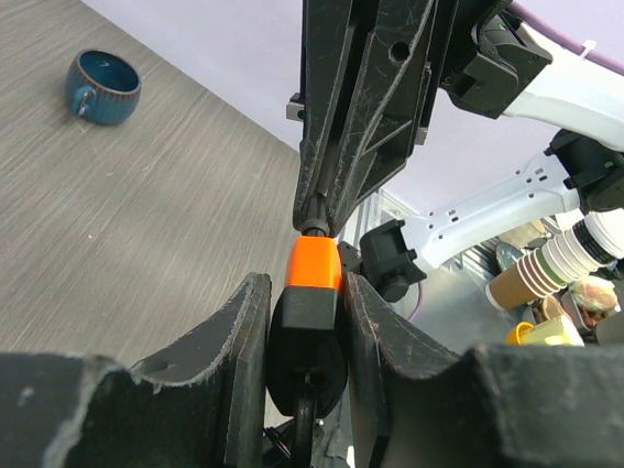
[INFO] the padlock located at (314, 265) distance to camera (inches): 5.5
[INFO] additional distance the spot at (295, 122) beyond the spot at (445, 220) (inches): 9.8
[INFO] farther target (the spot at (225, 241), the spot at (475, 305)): spot at (475, 305)
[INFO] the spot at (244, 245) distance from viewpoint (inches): 23.3
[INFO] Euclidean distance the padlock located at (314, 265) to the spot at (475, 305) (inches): 31.2
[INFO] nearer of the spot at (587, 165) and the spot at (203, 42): spot at (587, 165)
